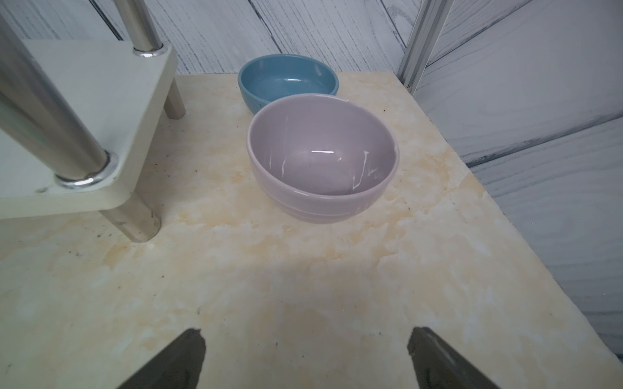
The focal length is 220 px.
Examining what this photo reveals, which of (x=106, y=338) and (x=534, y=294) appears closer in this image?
(x=106, y=338)

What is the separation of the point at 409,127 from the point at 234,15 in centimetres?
28.6

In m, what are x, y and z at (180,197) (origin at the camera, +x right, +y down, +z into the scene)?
(-0.112, -0.005, 0.191)

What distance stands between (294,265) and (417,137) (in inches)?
8.50

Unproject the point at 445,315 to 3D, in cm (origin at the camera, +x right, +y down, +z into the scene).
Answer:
(9.9, 7.5, 15.6)

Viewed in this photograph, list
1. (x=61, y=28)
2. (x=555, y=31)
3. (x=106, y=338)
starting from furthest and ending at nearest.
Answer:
(x=61, y=28) → (x=555, y=31) → (x=106, y=338)

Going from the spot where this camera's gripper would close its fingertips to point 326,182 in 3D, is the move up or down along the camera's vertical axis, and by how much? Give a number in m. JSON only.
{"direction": "up", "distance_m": 0.069}

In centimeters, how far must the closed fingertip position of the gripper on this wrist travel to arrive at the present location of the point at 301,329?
5.6

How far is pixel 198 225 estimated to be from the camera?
0.585 ft

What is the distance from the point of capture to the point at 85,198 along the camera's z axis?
0.111 metres

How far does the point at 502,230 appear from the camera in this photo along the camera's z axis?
202 millimetres

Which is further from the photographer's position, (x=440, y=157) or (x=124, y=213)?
(x=440, y=157)

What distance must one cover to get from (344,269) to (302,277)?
0.110 feet

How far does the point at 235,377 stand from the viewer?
0.128 meters

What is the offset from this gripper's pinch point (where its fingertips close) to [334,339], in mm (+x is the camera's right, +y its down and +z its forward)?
(17, 32, 47)

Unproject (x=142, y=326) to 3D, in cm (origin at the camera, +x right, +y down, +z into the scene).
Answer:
(-10.5, 7.3, 13.8)

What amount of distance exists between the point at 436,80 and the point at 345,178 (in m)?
0.279

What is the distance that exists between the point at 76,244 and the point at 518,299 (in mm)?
339

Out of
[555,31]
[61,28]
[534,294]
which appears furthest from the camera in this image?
[61,28]

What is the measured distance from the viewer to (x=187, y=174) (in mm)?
206

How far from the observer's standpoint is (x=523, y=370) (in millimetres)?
141

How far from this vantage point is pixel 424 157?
25.2 centimetres

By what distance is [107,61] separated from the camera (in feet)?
0.605

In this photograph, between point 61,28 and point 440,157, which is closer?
point 440,157

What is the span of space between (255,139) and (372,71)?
32.5cm

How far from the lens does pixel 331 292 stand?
0.158 metres

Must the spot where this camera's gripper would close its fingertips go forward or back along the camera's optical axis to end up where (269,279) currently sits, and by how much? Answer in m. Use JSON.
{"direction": "forward", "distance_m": 0.065}
